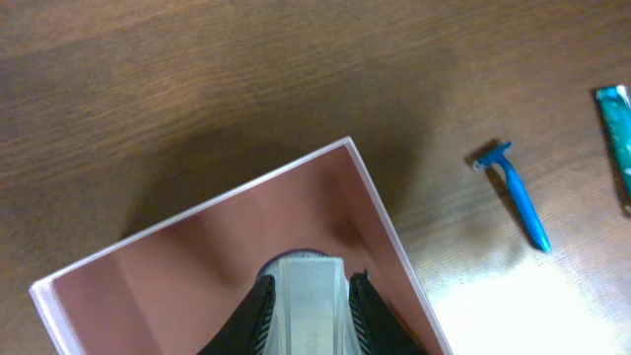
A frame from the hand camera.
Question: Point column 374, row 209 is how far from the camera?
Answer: 0.208 m

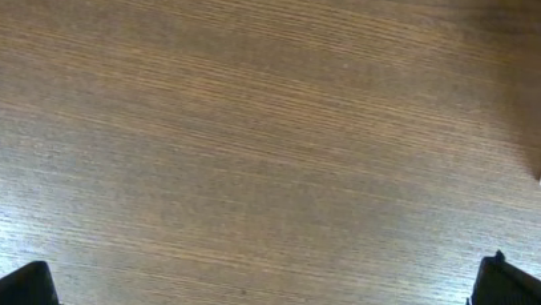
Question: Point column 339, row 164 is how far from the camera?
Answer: 0.263 m

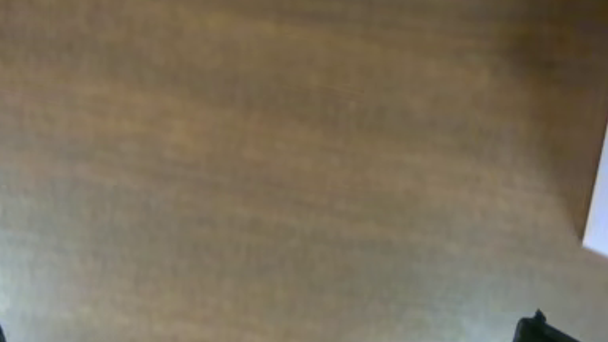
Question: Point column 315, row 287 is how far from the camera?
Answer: 0.270 m

